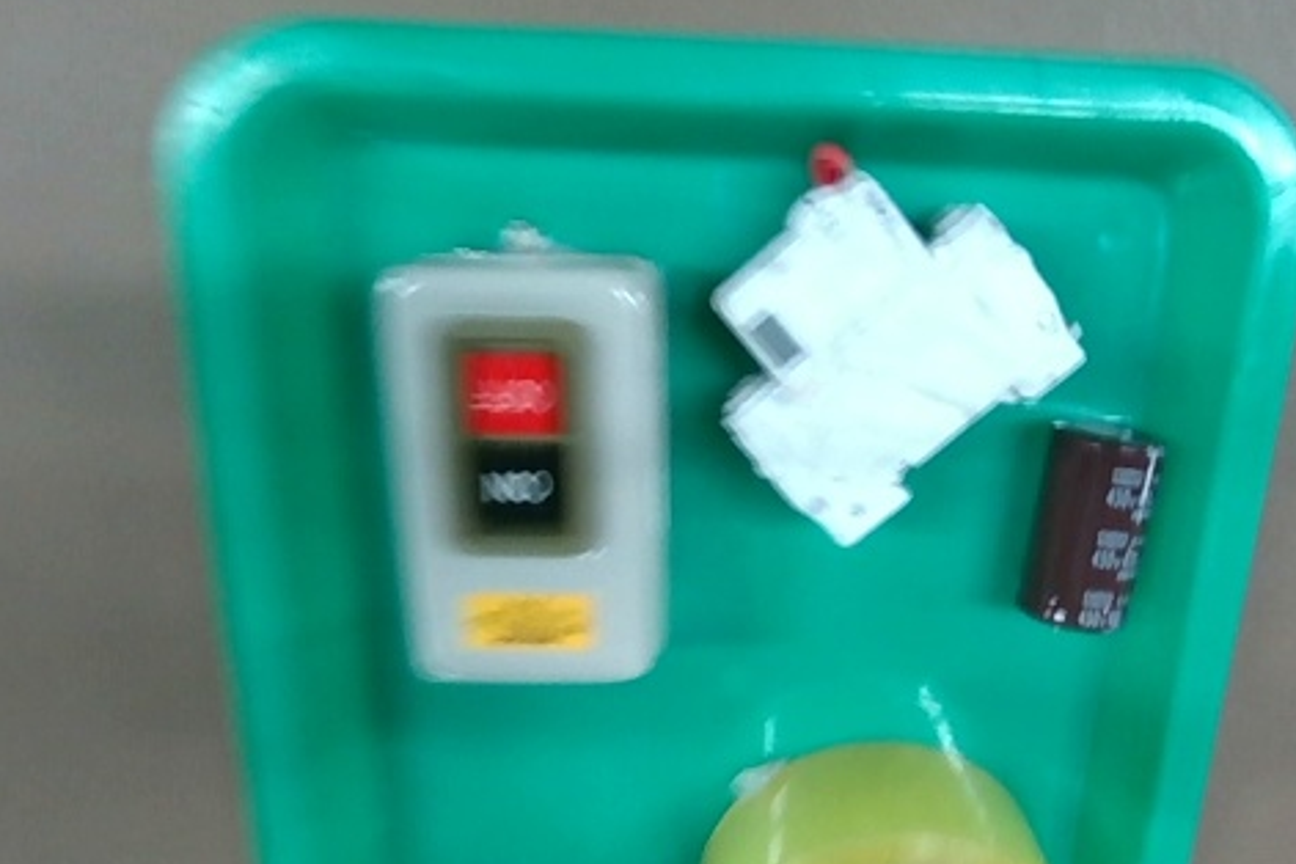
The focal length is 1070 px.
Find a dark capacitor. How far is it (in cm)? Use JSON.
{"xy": [1104, 474], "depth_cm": 26.7}
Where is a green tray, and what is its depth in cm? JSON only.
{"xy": [334, 152], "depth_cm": 25.4}
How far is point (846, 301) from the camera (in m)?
0.242
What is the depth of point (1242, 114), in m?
0.238
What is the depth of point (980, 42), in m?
0.257
